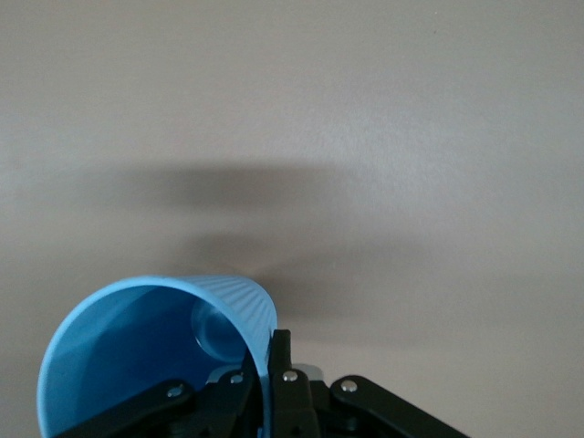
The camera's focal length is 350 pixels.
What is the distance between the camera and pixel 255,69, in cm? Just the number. 23.1
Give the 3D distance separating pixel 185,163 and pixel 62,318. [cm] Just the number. 15.1
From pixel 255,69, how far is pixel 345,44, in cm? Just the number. 6.0
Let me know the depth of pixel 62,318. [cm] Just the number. 26.2
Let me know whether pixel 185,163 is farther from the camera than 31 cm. nope
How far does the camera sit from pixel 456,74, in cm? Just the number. 22.7
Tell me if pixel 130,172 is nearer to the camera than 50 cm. yep
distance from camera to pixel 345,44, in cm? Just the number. 22.7
